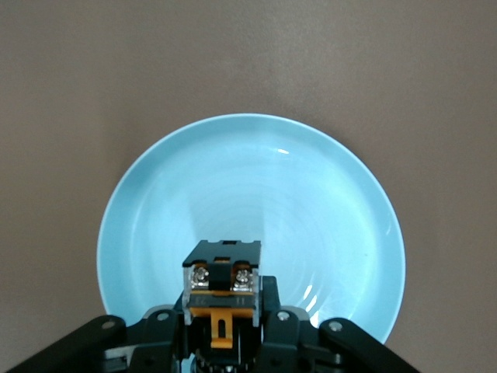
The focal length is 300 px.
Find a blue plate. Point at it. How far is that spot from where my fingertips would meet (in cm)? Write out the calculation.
Where the fingertips would meet: pixel (232, 303), depth ~ 16.4 cm
Blue plate: pixel (247, 178), depth ~ 18.8 cm
Ahead = object depth - fingertip depth = 18.8 - 16.4 = 2.4 cm
Right of the fingertips ~ 0.8 cm
Down from the fingertips ~ -6.9 cm
Distance = sqrt(ahead**2 + right**2 + down**2) = sqrt(2.4**2 + 0.8**2 + (-6.9)**2) = 7.3 cm
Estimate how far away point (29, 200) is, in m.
0.20
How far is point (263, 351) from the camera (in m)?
0.09
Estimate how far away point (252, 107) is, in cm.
18.9
